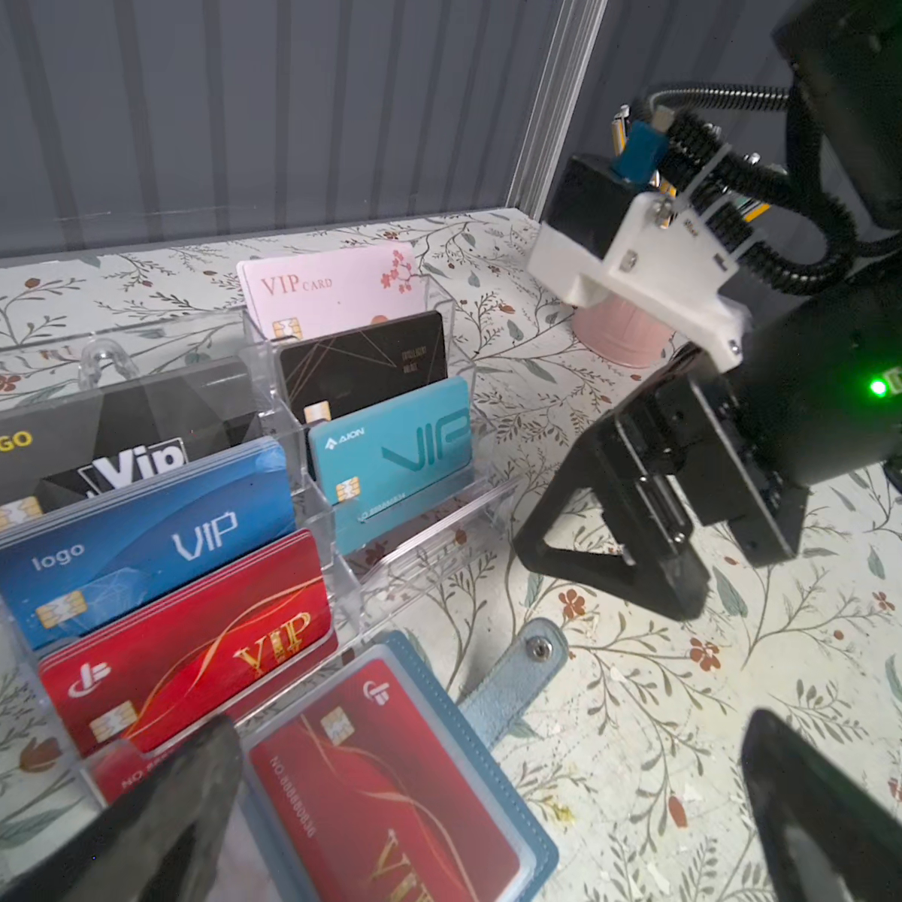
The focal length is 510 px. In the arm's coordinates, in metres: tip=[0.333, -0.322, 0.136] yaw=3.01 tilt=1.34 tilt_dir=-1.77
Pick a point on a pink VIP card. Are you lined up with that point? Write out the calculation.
Pink VIP card: at (310, 295)
Going straight down, the gripper lands at: (398, 889)
Gap right in the image ≈ -0.073 m
Gap up in the image ≈ 0.172 m
Image right, in the arm's axes = (cos(yaw), sin(yaw)) = (cos(3.01), sin(3.01)) = (-0.991, 0.131)
Image up, in the arm's axes = (-sin(yaw), cos(yaw)) = (-0.131, -0.991)
Move = gap right * image right + gap up * image up = -0.073 * (-0.991, 0.131) + 0.172 * (-0.131, -0.991) = (0.050, -0.180) m
Goal = tip + move = (0.333, -0.322) + (0.050, -0.180) = (0.383, -0.502) m
Length of the move = sqrt(0.050^2 + (-0.180)^2) = 0.187 m
Lined up (within 0.02 m)? 0.187 >= 0.02, so no
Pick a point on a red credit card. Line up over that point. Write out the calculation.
Red credit card: at (149, 674)
Going straight down, the gripper lands at: (398, 889)
Gap right in the image ≈ -0.090 m
Gap up in the image ≈ 0.045 m
Image right, in the arm's axes = (cos(yaw), sin(yaw)) = (cos(3.01), sin(3.01)) = (-0.991, 0.131)
Image up, in the arm's axes = (-sin(yaw), cos(yaw)) = (-0.131, -0.991)
Move = gap right * image right + gap up * image up = -0.090 * (-0.991, 0.131) + 0.045 * (-0.131, -0.991) = (0.083, -0.056) m
Goal = tip + move = (0.333, -0.322) + (0.083, -0.056) = (0.416, -0.378) m
Length of the move = sqrt(0.083^2 + (-0.056)^2) = 0.100 m
Lined up to begin with (within 0.02 m)? 0.100 >= 0.02, so no
